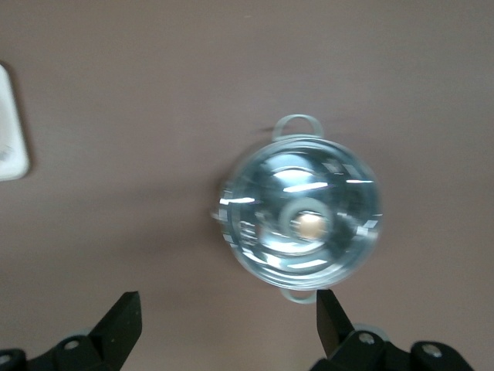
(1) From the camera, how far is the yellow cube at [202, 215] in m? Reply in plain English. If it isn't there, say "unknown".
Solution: unknown
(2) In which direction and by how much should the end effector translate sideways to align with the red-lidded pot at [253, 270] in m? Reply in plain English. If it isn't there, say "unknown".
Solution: unknown
(3) Do you have the pot in sight? (yes/no)
Solution: yes
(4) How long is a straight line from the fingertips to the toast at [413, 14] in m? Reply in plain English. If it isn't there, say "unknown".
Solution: unknown
